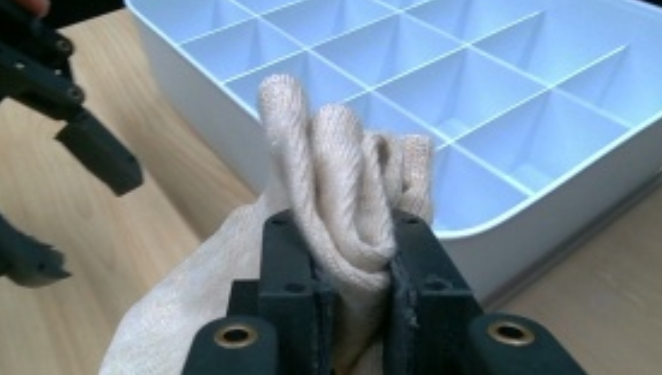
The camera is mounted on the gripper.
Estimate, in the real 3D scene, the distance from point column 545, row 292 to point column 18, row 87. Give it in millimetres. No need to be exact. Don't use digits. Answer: Two hundred sixty millimetres.
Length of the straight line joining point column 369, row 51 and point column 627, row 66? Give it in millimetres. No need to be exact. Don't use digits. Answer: One hundred sixty-two millimetres.
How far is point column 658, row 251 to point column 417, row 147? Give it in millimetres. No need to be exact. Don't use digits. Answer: Two hundred thirty-four millimetres.
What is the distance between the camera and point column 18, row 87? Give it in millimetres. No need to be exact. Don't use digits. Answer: Two hundred seven millimetres.
